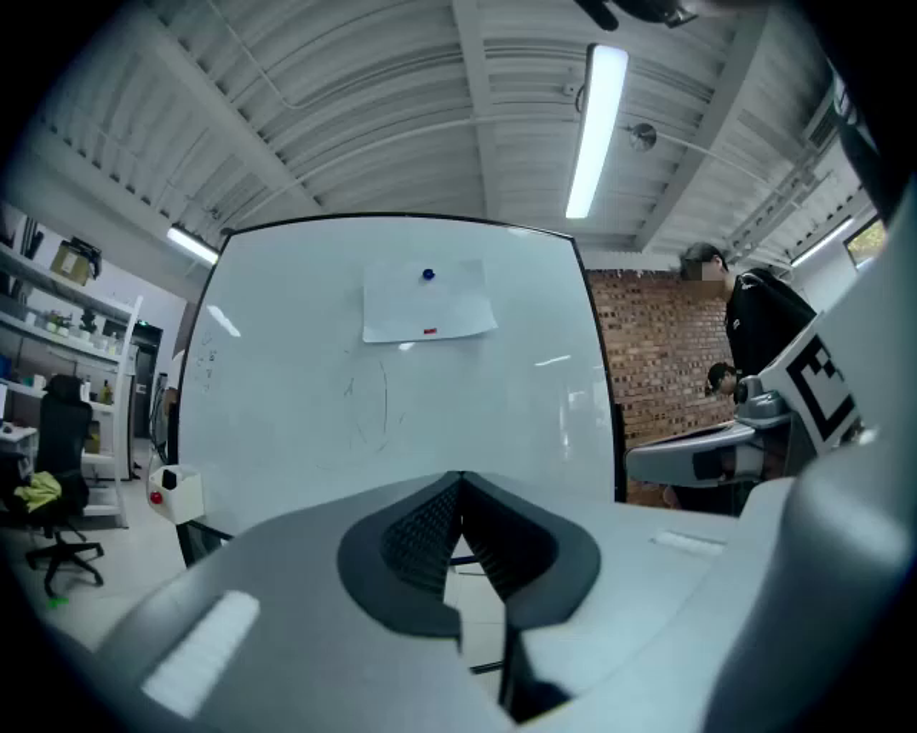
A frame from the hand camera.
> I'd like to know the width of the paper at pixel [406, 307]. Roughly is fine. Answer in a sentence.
Width-wise, the paper at pixel [406, 307] comes in at 0.29 m.
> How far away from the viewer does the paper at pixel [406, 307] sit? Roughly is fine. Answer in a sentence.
The range from the camera to the paper at pixel [406, 307] is 0.46 m.
